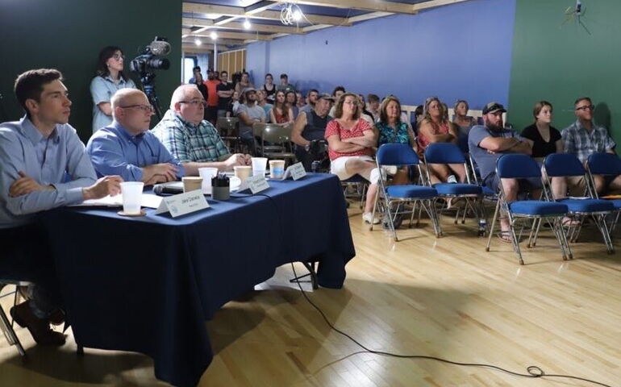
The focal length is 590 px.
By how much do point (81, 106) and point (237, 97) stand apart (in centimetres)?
767

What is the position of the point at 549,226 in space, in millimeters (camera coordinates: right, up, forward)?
(2482, -339, 6113)

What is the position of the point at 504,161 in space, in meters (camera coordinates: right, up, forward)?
(1.68, 0.28, 5.10)

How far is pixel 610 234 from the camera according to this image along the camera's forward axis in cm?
573

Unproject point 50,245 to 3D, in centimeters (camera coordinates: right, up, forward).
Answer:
(-104, -21, 236)

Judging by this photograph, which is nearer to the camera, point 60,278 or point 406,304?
point 60,278

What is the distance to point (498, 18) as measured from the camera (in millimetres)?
8172

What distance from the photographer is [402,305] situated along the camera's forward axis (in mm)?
3562

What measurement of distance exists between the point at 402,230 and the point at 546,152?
1843 mm

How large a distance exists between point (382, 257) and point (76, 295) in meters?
2.76

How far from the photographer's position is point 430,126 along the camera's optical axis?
6.64 meters

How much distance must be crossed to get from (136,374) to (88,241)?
0.67 meters

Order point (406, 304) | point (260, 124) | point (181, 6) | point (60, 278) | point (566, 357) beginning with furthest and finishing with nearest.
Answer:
1. point (260, 124)
2. point (181, 6)
3. point (406, 304)
4. point (566, 357)
5. point (60, 278)

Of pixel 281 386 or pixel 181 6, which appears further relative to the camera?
pixel 181 6

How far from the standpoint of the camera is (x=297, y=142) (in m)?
7.10

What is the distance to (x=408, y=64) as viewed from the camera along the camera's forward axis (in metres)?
10.1

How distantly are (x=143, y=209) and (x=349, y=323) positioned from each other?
140cm

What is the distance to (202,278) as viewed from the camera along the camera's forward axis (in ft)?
7.24

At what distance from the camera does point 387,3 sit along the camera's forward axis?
9.78m

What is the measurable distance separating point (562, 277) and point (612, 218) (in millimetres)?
2077

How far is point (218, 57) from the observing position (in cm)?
2069

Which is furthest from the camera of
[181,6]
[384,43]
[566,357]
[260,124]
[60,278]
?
[384,43]

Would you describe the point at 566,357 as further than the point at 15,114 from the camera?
No
